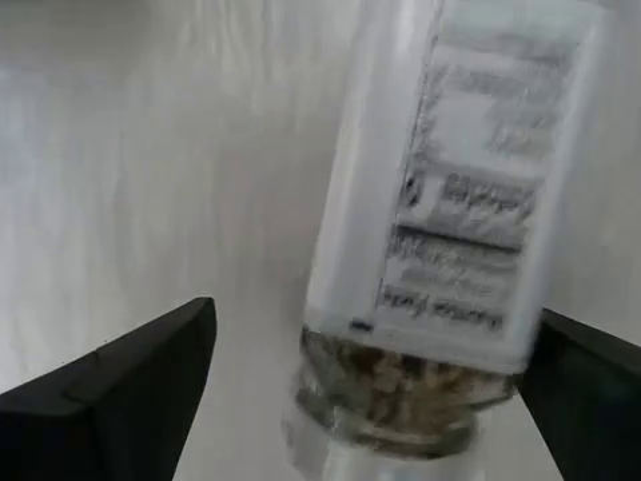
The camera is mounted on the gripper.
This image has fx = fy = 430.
In this image, which is closer: the spot at pixel x=609, y=461 or the spot at pixel x=234, y=382?
The spot at pixel x=609, y=461.

How far off is the spot at pixel x=118, y=124 from whoever took this picture?
About 11.7 cm.

For this image, determine the depth of the spot at pixel x=505, y=430.
About 11.9 cm.

What's the length of the vector from the spot at pixel x=234, y=382 to the spot at pixel x=142, y=56?
About 9.3 cm.

Report the point-to-point distance between the spot at pixel x=505, y=430 and the spot at pixel x=609, y=461.
About 5.1 cm.

how far the spot at pixel x=331, y=46 from the spot at pixel x=118, y=124
About 6.1 cm.

So how far away from us is the spot at pixel x=331, y=46 in this picture?
About 11.0 cm.

Find the depth of the spot at pixel x=142, y=56.
About 11.4 cm.

